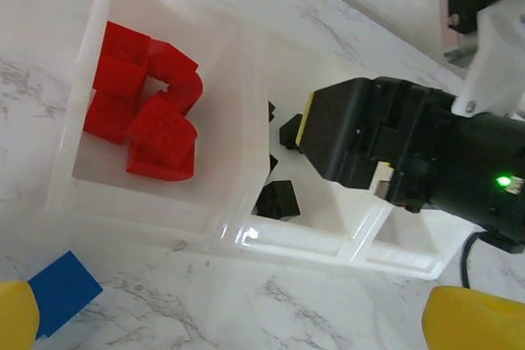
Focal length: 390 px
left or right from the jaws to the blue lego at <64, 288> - Left.
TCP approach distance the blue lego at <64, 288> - 0.091 meters.
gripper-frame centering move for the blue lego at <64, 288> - Left: 0.095 meters; down: 0.087 meters.
